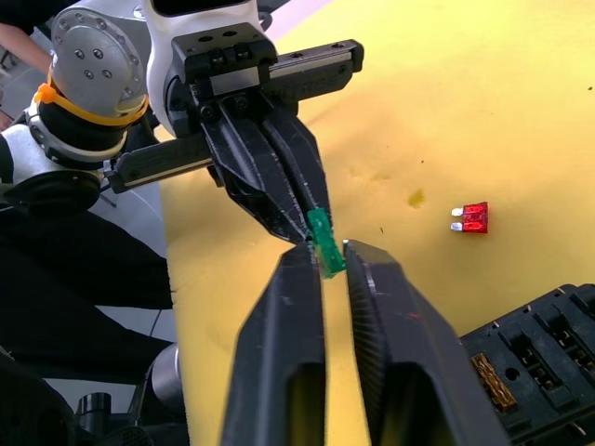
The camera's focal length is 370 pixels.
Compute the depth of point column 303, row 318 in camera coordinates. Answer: 0.065 meters.
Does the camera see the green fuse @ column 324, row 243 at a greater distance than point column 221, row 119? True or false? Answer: False.
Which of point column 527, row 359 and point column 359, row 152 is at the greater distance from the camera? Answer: Point column 359, row 152.
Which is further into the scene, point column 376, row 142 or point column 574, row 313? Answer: Point column 376, row 142.
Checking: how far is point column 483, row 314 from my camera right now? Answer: 0.174 meters.
